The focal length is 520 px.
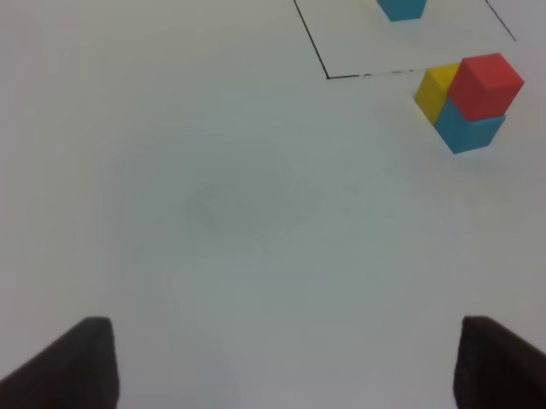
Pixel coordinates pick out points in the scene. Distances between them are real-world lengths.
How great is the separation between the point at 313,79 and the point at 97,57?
0.22m

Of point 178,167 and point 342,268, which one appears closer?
point 342,268

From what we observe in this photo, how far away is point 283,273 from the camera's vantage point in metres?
0.40

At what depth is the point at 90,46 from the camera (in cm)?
53.9

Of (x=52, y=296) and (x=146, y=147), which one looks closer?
(x=52, y=296)

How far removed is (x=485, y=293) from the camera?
399 millimetres

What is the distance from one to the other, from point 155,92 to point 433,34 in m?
0.32

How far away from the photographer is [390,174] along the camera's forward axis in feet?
1.52

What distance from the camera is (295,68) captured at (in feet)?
1.77

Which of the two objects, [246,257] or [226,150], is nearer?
[246,257]

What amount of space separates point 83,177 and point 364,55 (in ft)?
1.04

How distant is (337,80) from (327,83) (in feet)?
0.04

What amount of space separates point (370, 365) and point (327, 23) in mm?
393

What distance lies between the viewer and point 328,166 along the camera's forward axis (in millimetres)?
464

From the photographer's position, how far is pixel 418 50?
576 millimetres

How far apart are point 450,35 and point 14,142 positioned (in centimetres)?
47.0

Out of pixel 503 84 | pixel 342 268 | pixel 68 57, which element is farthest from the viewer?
pixel 68 57

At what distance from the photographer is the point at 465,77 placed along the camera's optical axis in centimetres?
45.4

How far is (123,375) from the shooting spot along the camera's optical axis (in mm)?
343

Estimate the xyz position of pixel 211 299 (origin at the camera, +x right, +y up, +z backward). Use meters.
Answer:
(-0.044, -0.072, -0.381)

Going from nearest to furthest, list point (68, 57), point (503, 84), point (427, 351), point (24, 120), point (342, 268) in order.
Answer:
1. point (427, 351)
2. point (342, 268)
3. point (503, 84)
4. point (24, 120)
5. point (68, 57)

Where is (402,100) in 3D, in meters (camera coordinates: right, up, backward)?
(0.131, 0.102, -0.524)

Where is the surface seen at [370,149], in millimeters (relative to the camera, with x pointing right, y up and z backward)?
(92, 49, -481)
